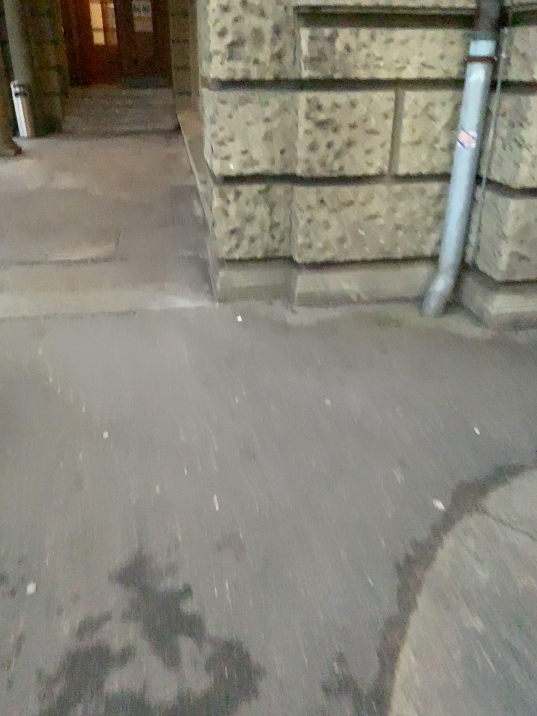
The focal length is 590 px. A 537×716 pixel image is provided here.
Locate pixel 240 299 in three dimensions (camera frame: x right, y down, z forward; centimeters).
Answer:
(-17, -33, 381)

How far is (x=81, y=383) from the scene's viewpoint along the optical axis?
9.44 feet

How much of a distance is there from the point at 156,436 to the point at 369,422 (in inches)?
36.0

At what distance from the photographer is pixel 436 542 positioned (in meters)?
1.95

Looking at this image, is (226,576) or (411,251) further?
(411,251)

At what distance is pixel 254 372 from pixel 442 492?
3.76ft

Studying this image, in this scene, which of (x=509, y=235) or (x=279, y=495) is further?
(x=509, y=235)

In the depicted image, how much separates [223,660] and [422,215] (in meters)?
2.86

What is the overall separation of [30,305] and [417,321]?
2.43 m

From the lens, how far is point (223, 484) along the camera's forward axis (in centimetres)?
221

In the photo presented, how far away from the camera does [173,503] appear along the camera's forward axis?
2115mm

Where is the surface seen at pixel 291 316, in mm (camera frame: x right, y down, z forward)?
(142, -206, 3590)

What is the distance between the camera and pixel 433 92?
130 inches

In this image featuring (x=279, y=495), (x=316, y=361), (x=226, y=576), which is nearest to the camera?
(x=226, y=576)

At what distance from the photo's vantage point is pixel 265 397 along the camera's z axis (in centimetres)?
277

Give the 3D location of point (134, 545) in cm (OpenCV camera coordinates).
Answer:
(-43, 64, 193)

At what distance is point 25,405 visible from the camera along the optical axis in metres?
2.69

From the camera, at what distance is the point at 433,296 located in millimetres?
3648

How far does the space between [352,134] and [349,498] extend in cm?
219

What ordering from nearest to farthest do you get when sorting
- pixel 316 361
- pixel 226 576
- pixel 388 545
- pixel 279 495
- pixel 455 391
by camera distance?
pixel 226 576, pixel 388 545, pixel 279 495, pixel 455 391, pixel 316 361

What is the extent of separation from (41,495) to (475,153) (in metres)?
2.81

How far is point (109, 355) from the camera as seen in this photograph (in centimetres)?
315

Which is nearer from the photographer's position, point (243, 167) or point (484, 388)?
point (484, 388)
